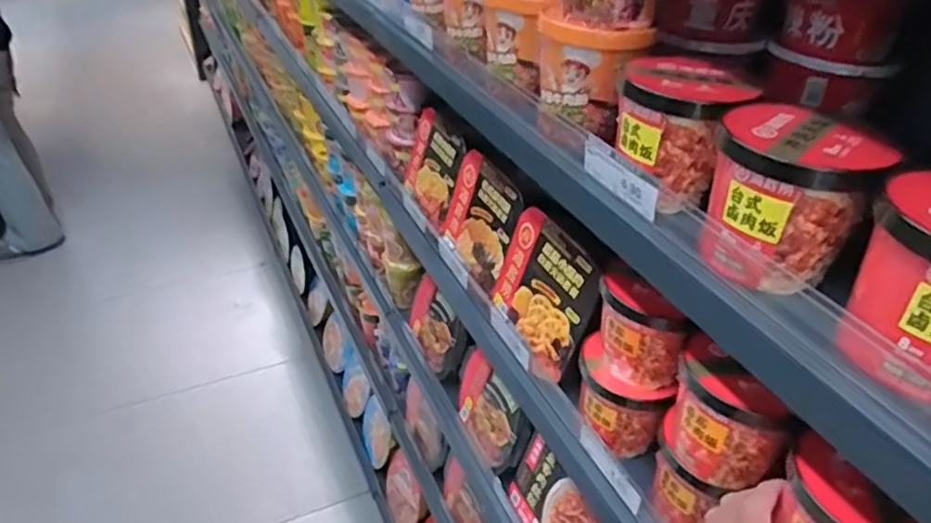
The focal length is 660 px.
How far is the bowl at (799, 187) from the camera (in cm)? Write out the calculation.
Endpoints: (819, 112), (754, 289)
Physical span ≈ 13.4 cm
Span in the image = √((819 - 754)² + (289 - 112)²) = 189 px
Distance from the camera = focal length × physical span / span in the image = 660 × 13.4 / 189 = 46.8 cm
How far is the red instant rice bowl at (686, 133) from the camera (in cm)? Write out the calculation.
Endpoints: (674, 56), (674, 213)
Physical span ≈ 13.1 cm
Span in the image = 213 - 56 = 157 px
Distance from the camera = focal length × physical span / span in the image = 660 × 13.1 / 157 = 55.1 cm
